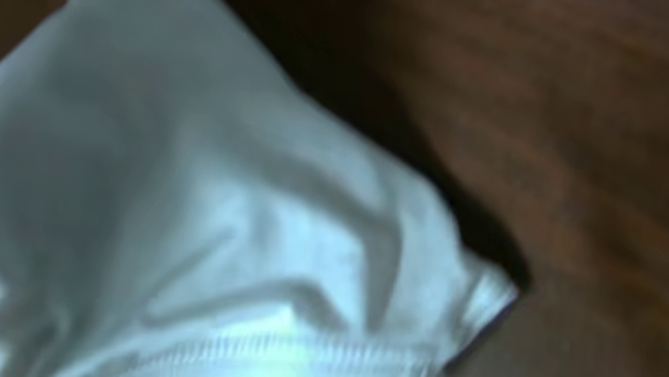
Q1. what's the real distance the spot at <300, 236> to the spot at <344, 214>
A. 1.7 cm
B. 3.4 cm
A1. A

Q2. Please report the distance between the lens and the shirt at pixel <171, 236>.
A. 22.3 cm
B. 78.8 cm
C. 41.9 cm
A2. A

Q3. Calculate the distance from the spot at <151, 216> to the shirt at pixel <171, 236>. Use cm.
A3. 1.2 cm.

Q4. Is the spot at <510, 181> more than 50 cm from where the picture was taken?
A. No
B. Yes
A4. A

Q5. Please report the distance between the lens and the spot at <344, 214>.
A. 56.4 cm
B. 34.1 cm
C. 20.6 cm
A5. C

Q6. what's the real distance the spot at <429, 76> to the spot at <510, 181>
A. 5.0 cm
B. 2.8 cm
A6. A

